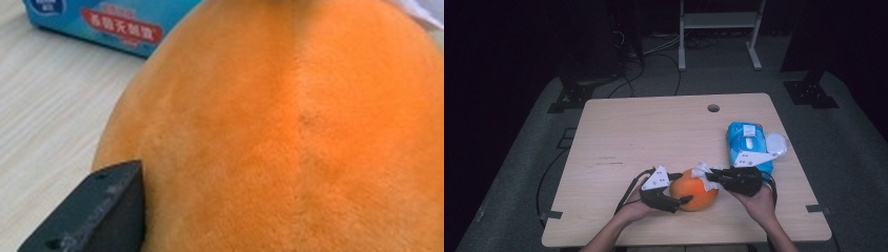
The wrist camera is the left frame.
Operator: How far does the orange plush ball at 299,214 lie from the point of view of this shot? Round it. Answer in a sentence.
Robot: The picture puts the orange plush ball at 299,214 at a depth of 7 centimetres.
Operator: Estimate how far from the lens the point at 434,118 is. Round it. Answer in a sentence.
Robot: The distance from the camera to the point at 434,118 is 9 centimetres.
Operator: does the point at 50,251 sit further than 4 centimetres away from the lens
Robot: Yep.
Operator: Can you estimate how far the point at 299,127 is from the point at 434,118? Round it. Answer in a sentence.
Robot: The Euclidean distance from the point at 434,118 to the point at 299,127 measures 3 centimetres.
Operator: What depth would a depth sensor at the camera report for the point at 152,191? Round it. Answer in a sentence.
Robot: Seen from the camera, the point at 152,191 lies at a depth of 9 centimetres.
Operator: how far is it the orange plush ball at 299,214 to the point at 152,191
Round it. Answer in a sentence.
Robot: The orange plush ball at 299,214 and the point at 152,191 are 3 centimetres apart.
